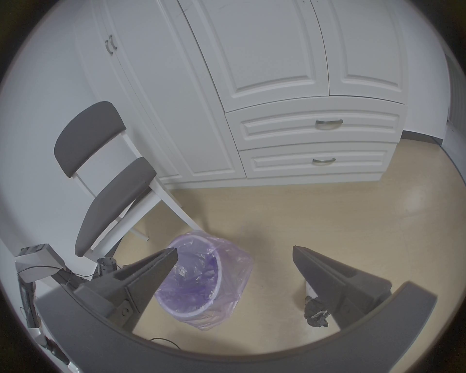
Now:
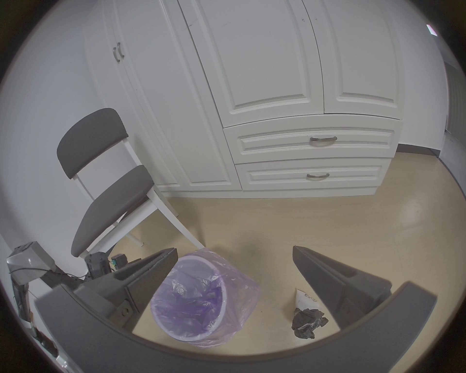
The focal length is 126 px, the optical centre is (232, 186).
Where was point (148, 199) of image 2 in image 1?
[151, 190]
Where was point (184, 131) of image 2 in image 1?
[183, 119]
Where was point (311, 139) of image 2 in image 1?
[316, 122]
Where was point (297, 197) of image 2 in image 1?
[302, 183]
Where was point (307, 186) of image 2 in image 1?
[313, 172]
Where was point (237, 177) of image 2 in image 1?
[241, 164]
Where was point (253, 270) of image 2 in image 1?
[261, 258]
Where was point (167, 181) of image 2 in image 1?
[169, 172]
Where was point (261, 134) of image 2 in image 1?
[265, 118]
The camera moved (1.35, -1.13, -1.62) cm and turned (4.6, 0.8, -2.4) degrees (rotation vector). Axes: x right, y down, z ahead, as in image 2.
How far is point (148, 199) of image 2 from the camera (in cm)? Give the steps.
In image 1: (151, 190)
Lens distortion: too large to triangulate
Depth ≈ 35.3 cm
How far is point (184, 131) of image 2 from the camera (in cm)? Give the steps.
In image 1: (183, 119)
Lens distortion: too large to triangulate
Depth ≈ 55.5 cm
